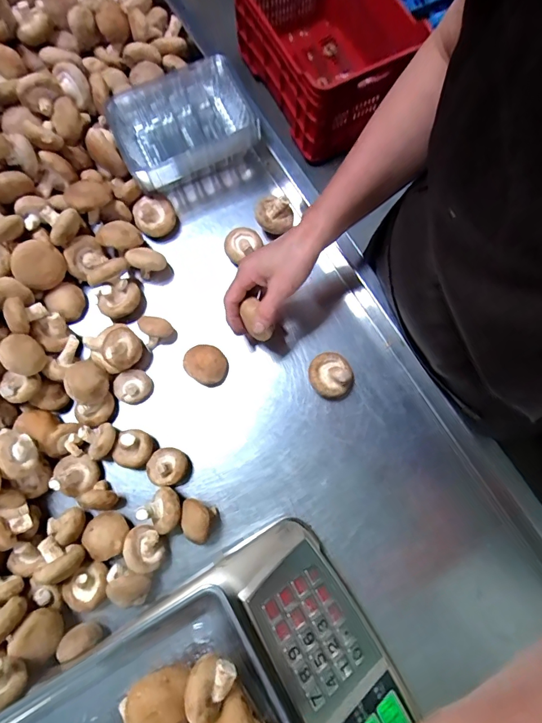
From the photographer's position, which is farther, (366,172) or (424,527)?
(424,527)

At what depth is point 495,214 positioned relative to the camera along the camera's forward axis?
249 mm

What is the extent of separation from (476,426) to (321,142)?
4.175 feet

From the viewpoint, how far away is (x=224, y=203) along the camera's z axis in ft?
1.985

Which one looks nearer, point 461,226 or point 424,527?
point 461,226

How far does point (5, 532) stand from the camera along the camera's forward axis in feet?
1.428

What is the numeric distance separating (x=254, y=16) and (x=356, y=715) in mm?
1929

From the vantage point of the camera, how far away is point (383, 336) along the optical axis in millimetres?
543

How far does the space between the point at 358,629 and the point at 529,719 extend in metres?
0.196

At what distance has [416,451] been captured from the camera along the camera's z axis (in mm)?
507

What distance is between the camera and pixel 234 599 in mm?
409

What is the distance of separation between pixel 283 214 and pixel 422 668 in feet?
1.791

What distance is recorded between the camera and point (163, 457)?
49.2cm

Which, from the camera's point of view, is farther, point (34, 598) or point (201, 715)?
point (34, 598)

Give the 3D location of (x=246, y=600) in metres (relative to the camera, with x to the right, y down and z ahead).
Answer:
(-0.024, 0.232, 0.408)

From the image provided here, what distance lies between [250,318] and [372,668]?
1.260 feet

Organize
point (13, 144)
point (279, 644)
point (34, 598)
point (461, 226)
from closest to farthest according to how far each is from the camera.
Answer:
point (461, 226), point (279, 644), point (34, 598), point (13, 144)

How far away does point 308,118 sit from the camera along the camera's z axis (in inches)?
53.27

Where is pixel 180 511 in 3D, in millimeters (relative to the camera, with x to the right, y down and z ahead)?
(-100, 165, 463)

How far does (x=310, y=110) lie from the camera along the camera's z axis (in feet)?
4.394

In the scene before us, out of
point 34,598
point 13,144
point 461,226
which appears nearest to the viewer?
point 461,226

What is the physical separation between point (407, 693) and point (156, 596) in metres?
0.284

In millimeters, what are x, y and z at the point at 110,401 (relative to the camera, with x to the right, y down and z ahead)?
(-195, 48, 512)
